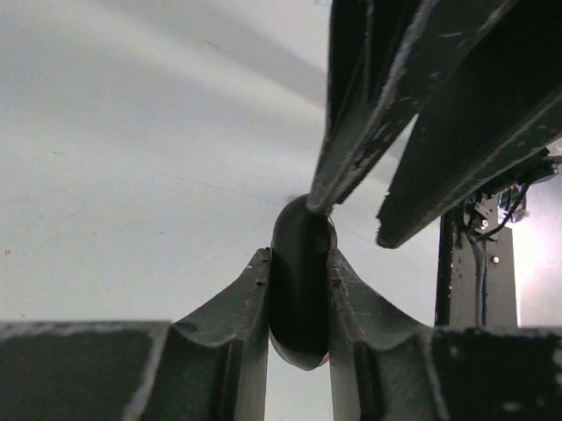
Question: How far is the spot at pixel (537, 190) from me, looking through this camera? (in m)
Answer: around 0.645 meters

Question: Does the spot at pixel (228, 110) appear closer to the camera than the spot at pixel (494, 164) in this picture?
Answer: no

Question: How far into the scene is the spot at pixel (168, 17), counting from the camera? (in m)
Answer: around 0.498 meters

Question: how far is the spot at pixel (267, 292) from the spot at pixel (542, 309) in real life
(in m)
Answer: around 0.596 meters

Question: Which one is deeper in the image, the spot at pixel (129, 296) or the spot at pixel (267, 292)?
Answer: the spot at pixel (129, 296)

